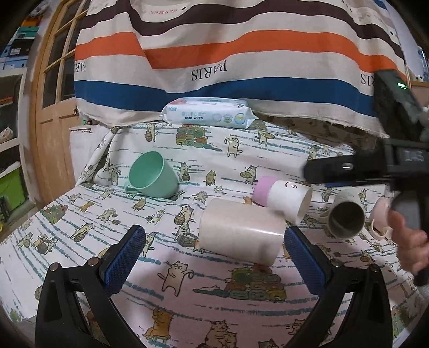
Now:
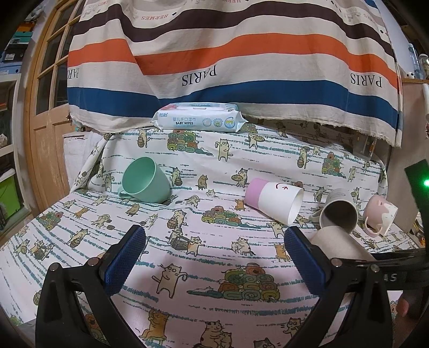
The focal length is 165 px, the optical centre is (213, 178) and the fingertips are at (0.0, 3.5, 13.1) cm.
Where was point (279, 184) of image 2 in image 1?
[289, 182]
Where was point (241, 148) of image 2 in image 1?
[251, 145]
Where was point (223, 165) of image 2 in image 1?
[232, 161]
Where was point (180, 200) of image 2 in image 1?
[187, 196]
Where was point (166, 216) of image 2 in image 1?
[173, 212]
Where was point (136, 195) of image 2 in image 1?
[143, 190]
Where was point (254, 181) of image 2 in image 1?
[263, 178]
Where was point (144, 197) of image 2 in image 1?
[151, 192]
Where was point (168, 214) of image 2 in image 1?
[175, 209]
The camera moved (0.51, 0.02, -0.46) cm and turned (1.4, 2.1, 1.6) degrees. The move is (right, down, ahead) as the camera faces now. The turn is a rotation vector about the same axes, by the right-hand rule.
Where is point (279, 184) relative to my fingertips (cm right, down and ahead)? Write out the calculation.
In image 1: (289, 182)
Lens distortion: small
Corrected for the turn = (289, 182) rotated by (-1.4, -2.1, -1.6) degrees = (282, 184)
Disparity in x = 282 − 279 = 3 px, too small to triangulate
Depth by eye ≈ 30.3 cm
Right of the camera ≈ 12.8 cm
Down from the camera ≈ 1.0 cm
From the fingertips = (right, down, depth) − fingertips = (12.8, 1.0, 30.3) − (0.0, 3.5, 13.1) = (12.8, -2.5, 17.2) cm
Would the fingertips close on that exact spot? no
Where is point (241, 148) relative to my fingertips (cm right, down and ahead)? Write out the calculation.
In image 1: (251, 145)
Lens distortion: small
Corrected for the turn = (251, 145) rotated by (-1.4, -2.1, -1.6) degrees = (244, 148)
Disparity in x = 244 − 241 = 3 px, too small to triangulate
Depth by eye ≈ 36.2 cm
Right of the camera = (x − centre x) × depth ÷ focal length = (241 − 213) × 36.2 ÷ 165 = 6.1 cm
Down from the camera = (y − centre y) × depth ÷ focal length = (148 − 178) × 36.2 ÷ 165 = -6.6 cm
From the fingertips = (right, down, depth) − fingertips = (6.1, -6.6, 36.2) − (0.0, 3.5, 13.1) = (6.1, -10.1, 23.1) cm
Would the fingertips close on that exact spot? no
